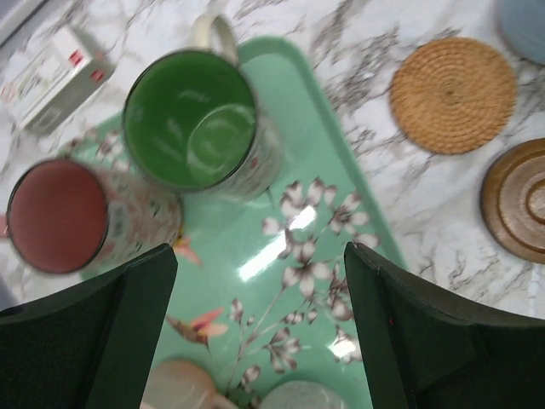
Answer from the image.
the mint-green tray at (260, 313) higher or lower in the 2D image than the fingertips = lower
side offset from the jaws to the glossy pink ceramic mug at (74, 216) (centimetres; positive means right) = -14.4
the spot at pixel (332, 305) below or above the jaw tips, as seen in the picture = below
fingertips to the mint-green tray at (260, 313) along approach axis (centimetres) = 5.1
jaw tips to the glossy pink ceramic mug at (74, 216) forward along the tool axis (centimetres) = 7.6
